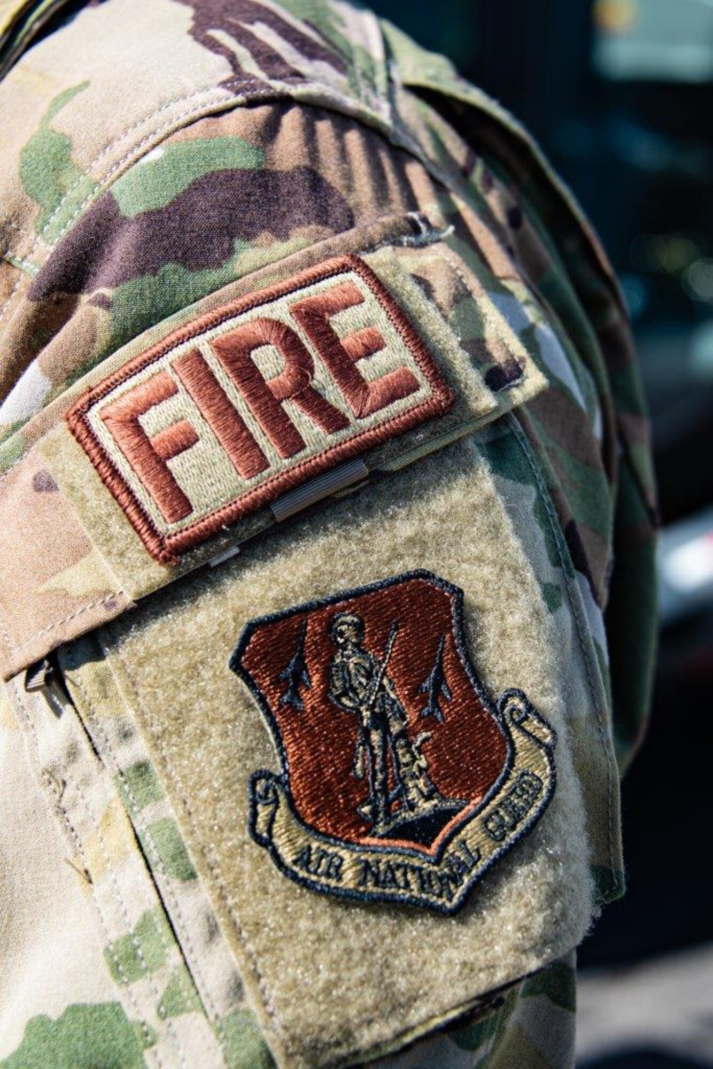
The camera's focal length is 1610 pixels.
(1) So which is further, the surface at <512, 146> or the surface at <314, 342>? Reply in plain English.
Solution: The surface at <512, 146>, by depth.
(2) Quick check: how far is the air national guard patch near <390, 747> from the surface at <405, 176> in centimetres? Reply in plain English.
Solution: They're about 15.9 cm apart.
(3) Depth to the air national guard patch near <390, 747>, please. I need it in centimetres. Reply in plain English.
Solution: 37.5 cm.
